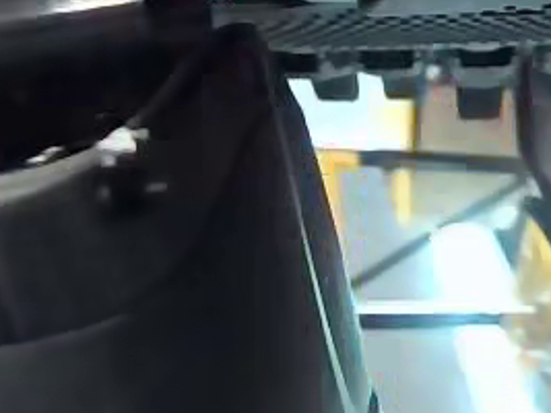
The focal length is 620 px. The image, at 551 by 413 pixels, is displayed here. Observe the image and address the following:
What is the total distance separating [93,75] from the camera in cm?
6.5

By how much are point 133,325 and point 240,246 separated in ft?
0.039

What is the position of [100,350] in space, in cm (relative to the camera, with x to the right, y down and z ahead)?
(-1.4, 1.1, 5.4)

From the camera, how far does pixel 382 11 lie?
76 mm

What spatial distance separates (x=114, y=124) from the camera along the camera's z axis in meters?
0.065

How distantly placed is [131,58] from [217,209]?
19mm

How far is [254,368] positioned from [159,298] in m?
0.014

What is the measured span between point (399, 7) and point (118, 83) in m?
0.034

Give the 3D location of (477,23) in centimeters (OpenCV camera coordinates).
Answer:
(2.7, -2.5, 8.0)

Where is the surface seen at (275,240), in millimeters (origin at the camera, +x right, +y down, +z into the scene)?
(0, 4, 65)

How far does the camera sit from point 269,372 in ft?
0.216

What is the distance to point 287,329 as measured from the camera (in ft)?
0.223

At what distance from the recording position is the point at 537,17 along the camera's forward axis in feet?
0.252

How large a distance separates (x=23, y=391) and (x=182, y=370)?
1.2 centimetres

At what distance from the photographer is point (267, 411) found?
0.066 meters

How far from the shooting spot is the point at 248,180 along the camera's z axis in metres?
0.062

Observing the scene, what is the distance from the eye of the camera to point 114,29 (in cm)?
6.2
